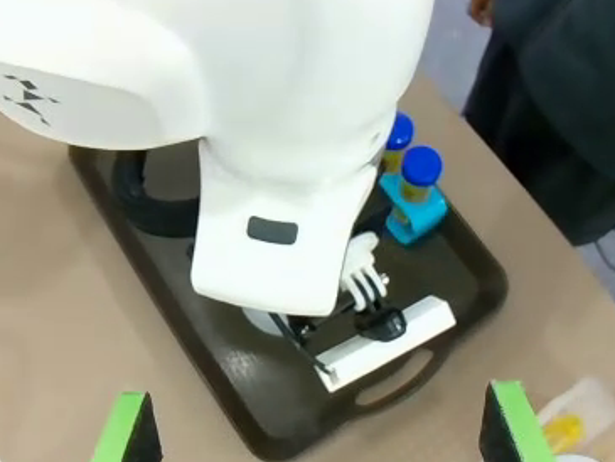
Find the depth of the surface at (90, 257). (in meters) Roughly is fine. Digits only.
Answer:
0.59
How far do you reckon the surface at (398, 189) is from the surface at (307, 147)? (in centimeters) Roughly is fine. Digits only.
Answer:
34
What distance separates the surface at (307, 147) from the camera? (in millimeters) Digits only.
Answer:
221
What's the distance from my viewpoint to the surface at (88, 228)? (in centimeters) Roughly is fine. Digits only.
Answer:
60
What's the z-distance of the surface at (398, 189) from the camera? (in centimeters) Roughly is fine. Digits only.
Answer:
55
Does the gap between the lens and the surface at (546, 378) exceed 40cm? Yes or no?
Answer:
Yes
